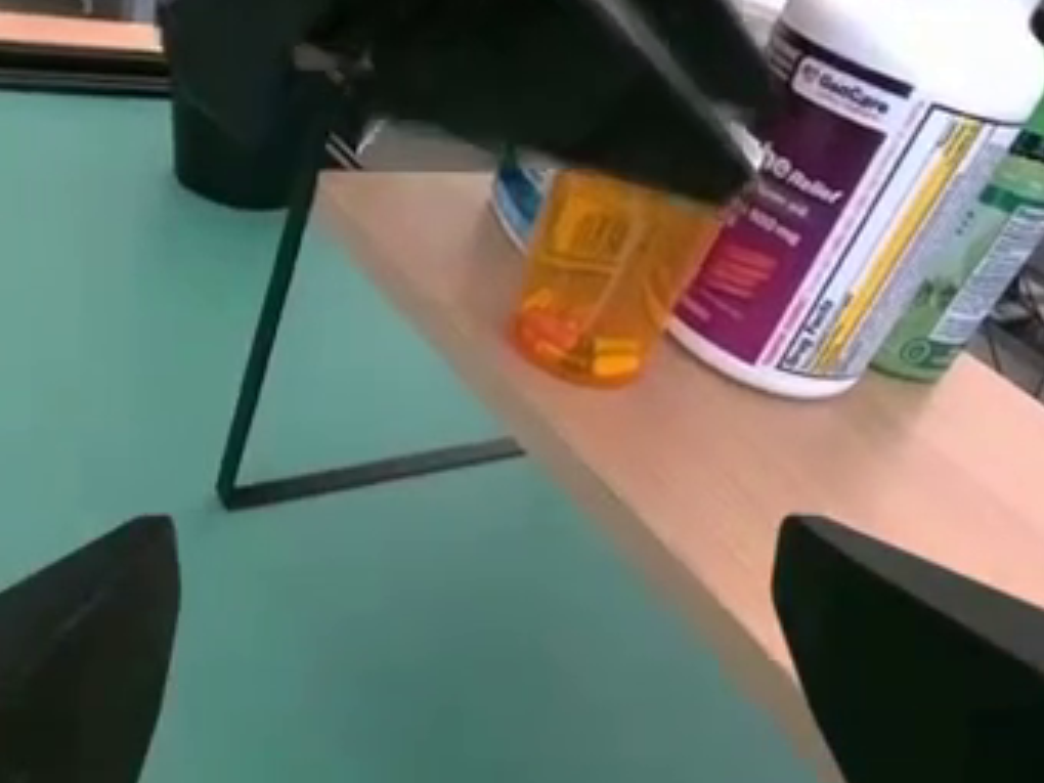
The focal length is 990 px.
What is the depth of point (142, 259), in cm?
51.1
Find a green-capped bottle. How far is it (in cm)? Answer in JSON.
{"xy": [1033, 188], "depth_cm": 27.0}
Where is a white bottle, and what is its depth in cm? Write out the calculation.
Location: (904, 44)
Edges: (781, 88), (988, 174)
Apparent span = √((988 - 781)² + (174 - 88)²) = 224 px
Real span ≈ 5.5 cm
Distance = focal length × real span / apparent span = 990 × 5.5 / 224 = 24.3 cm
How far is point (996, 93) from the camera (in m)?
0.227
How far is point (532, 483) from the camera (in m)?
0.453
